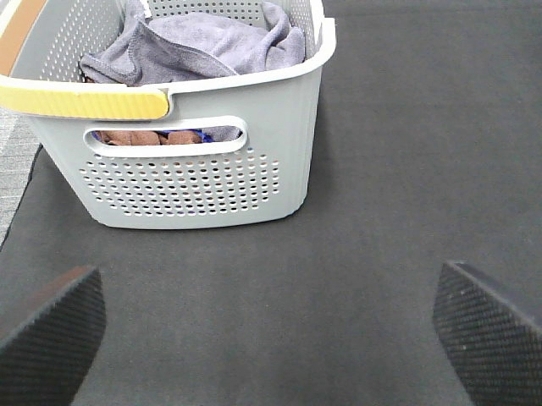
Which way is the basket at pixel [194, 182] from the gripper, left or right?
Left.

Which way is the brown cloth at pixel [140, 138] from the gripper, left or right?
Left.

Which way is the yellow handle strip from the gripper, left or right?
Left.

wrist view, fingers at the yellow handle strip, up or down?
Up.

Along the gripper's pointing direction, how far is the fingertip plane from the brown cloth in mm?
327 millimeters.

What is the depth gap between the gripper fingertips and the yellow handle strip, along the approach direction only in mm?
179 millimeters.

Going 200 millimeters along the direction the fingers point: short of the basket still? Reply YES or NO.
YES.

